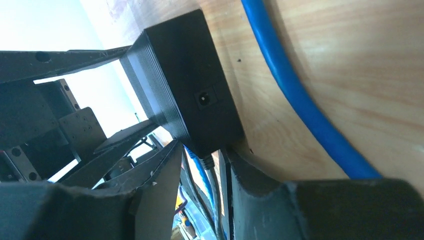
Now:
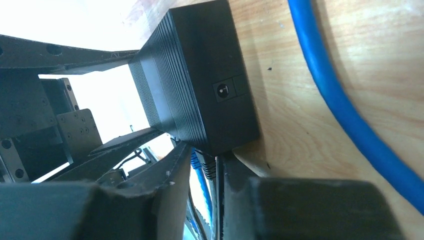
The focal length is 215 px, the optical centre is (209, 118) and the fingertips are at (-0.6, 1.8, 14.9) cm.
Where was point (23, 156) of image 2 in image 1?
[33, 159]
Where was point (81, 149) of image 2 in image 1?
[86, 147]
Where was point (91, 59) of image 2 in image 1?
[81, 61]
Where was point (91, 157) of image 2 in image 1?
[96, 155]
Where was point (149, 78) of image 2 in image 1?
[140, 78]
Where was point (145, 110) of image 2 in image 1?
[141, 104]
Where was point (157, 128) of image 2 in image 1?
[154, 121]
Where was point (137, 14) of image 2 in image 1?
[122, 5]
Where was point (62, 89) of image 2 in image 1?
[60, 90]
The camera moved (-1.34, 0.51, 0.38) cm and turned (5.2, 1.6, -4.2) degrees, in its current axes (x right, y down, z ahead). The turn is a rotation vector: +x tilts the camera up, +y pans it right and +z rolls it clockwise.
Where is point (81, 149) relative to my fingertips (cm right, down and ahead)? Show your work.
Same point in image 1: (86, 147)
Lens distortion: small
Corrected for the turn = (86, 147) rotated by (-5.2, -1.6, 4.2) degrees = (73, 158)
Parallax in y = 158 − 149 = 9 px, too small to triangulate
Estimated depth ≈ 18.5 cm
Right of the camera ≈ -11.2 cm
Down from the camera ≈ 2.7 cm
From the fingertips = (right, down, depth) − fingertips = (-11.2, 2.7, 18.5) − (-0.6, 1.8, 14.9) = (-10.6, 0.9, 3.6) cm
Between the fingers? no
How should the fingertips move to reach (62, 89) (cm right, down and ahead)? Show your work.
Same point in image 1: (60, 90)
Lens distortion: small
Corrected for the turn = (60, 90) rotated by (-5.2, -1.6, 4.2) degrees = (54, 98)
Parallax in y = 98 − 89 = 9 px, too small to triangulate
Estimated depth ≈ 19.4 cm
Right of the camera ≈ -13.5 cm
Down from the camera ≈ -2.7 cm
From the fingertips = (right, down, depth) − fingertips = (-13.5, -2.7, 19.4) − (-0.6, 1.8, 14.9) = (-12.9, -4.5, 4.5) cm
Between the fingers? no
